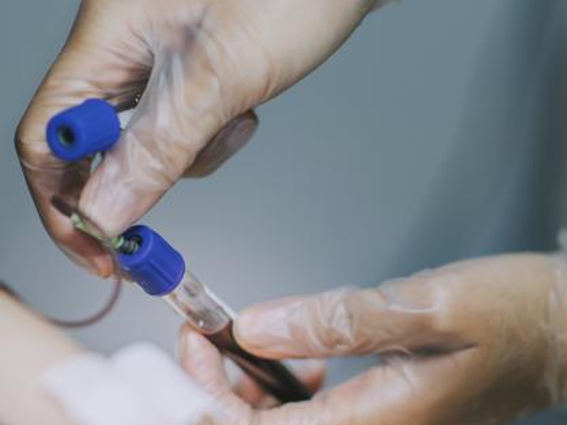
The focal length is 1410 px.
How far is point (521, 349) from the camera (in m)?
0.515
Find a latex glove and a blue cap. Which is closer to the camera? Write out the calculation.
Latex glove: at (216, 44), depth ≈ 44.9 cm
Blue cap: at (83, 129), depth ≈ 40.2 cm
Compare the depths: 40.2 < 44.9
Answer: blue cap
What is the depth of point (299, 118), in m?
0.593
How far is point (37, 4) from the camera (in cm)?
57.1
